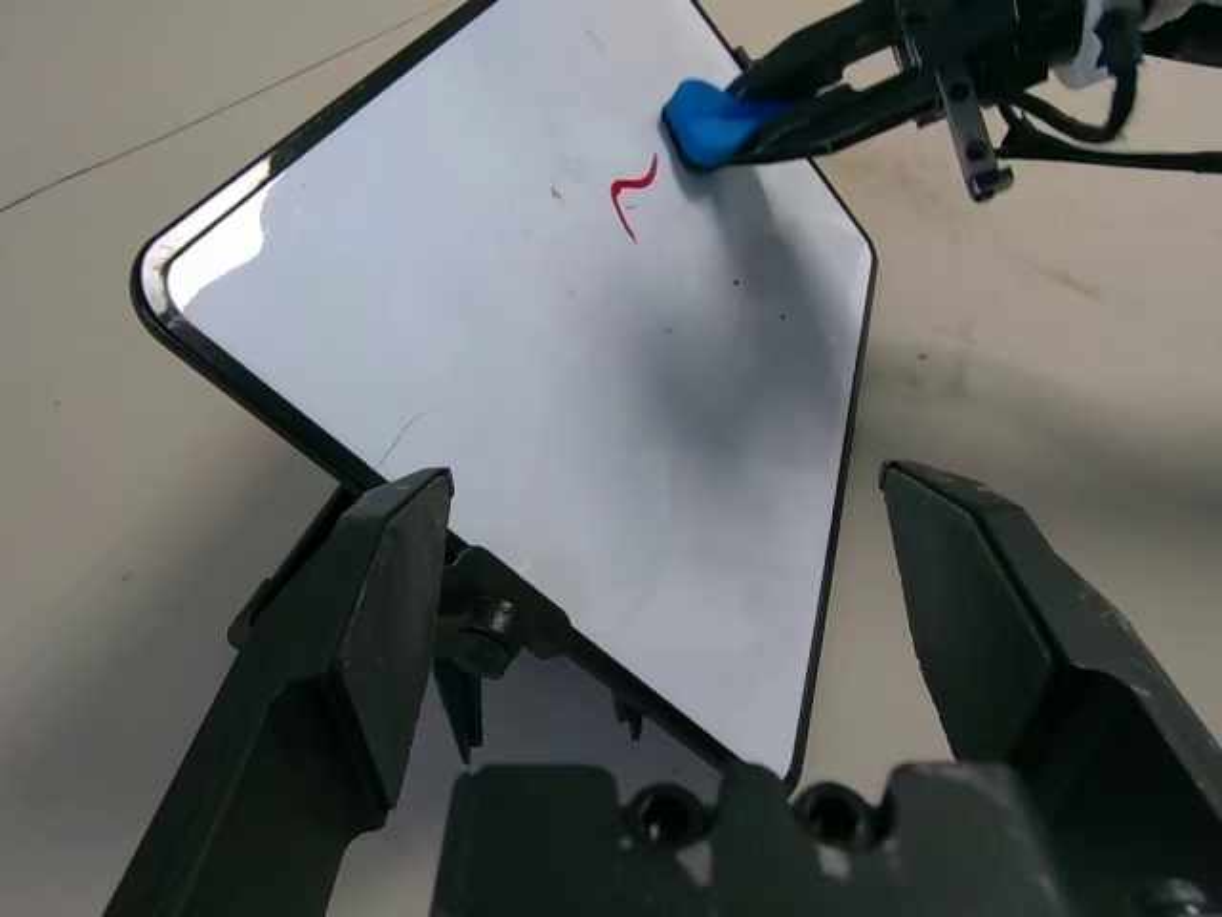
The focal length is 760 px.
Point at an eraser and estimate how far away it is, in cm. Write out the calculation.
Location: (711, 125)
Endpoints: (689, 78), (747, 142)
Span in pixels = √((747 - 689)² + (142 - 78)²) = 86 px
True span ≈ 3.3 cm
Distance = focal length × true span / span in pixels = 760 × 3.3 / 86 = 29.2 cm
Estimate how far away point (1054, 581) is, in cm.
8.3
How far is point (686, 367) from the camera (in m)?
0.233
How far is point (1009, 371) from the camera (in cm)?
33.0
